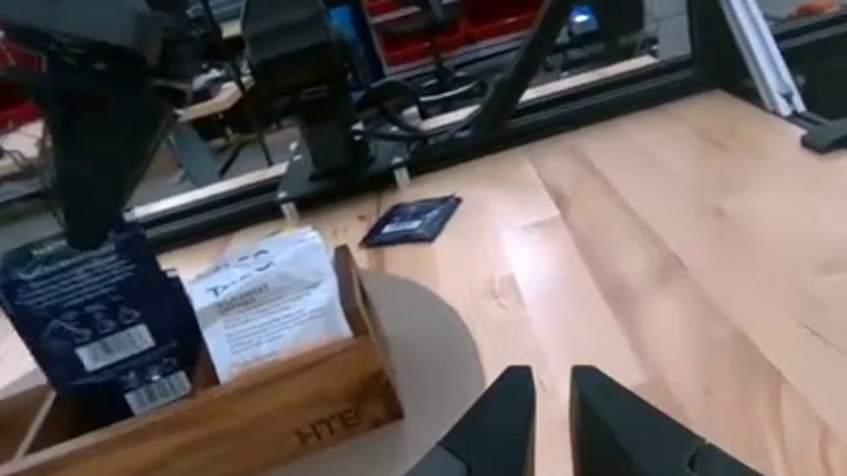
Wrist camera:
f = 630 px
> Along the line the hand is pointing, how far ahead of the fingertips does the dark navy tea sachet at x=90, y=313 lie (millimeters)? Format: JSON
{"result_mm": 167}
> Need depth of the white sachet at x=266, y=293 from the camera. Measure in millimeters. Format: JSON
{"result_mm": 291}
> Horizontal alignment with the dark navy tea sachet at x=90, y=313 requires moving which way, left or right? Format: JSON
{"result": "left"}
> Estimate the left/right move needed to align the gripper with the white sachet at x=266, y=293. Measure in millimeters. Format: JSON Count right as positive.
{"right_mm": -116}
